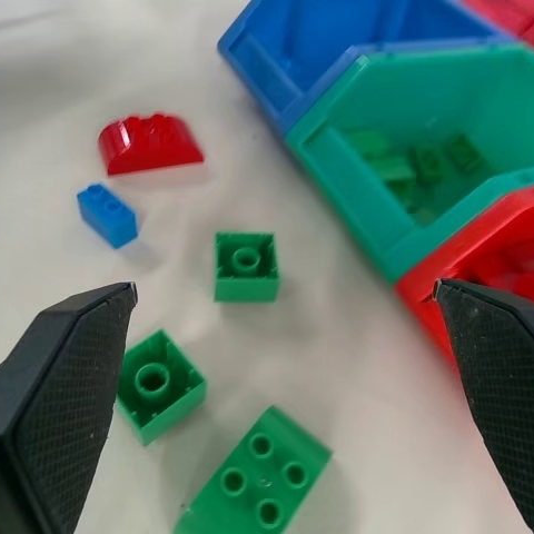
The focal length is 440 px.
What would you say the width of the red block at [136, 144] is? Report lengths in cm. 3.3
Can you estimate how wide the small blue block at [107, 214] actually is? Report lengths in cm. 2.0
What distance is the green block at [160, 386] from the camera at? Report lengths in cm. 17.0
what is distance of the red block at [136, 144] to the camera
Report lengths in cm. 26.1
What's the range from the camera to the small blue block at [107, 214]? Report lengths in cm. 22.2
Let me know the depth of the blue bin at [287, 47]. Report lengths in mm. 339
